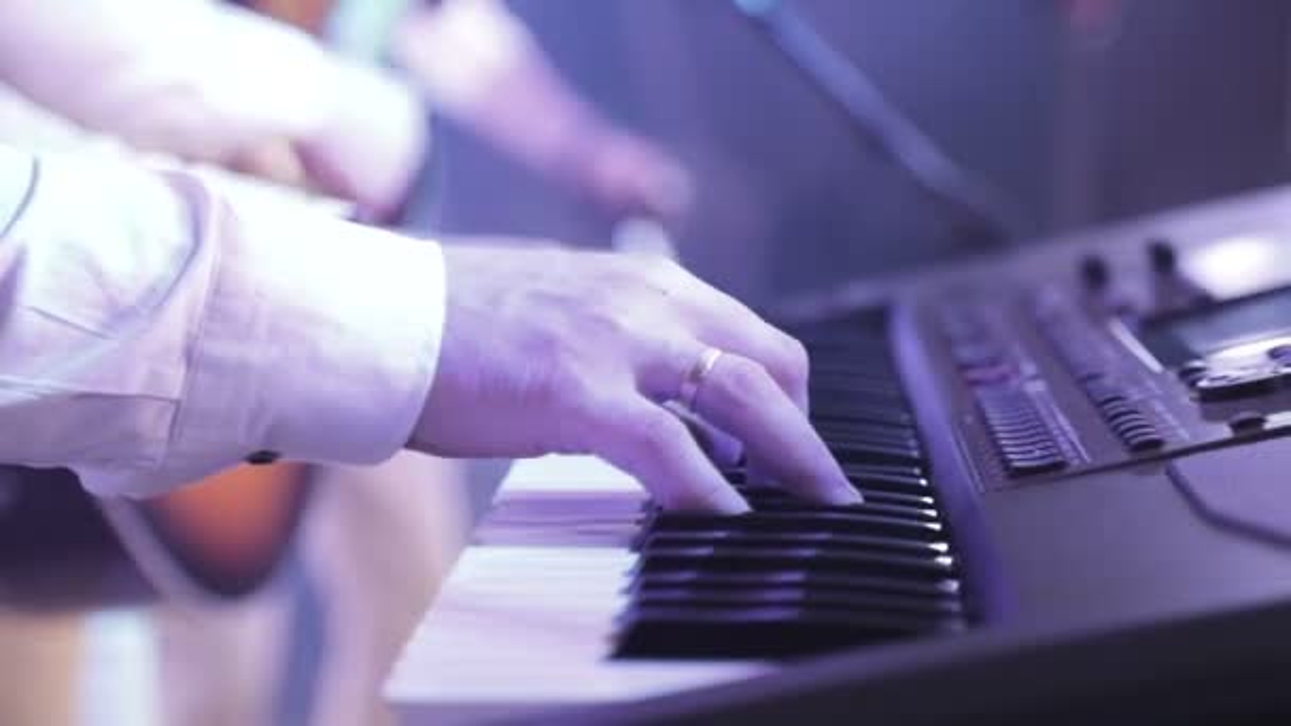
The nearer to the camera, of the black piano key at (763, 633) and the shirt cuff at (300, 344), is the black piano key.
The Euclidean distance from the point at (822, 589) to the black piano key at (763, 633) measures 29mm.
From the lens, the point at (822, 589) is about 588mm away.
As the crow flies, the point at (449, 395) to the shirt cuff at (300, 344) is 47mm.
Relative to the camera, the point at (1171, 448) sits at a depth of 653mm.
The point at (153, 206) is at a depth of 649mm.
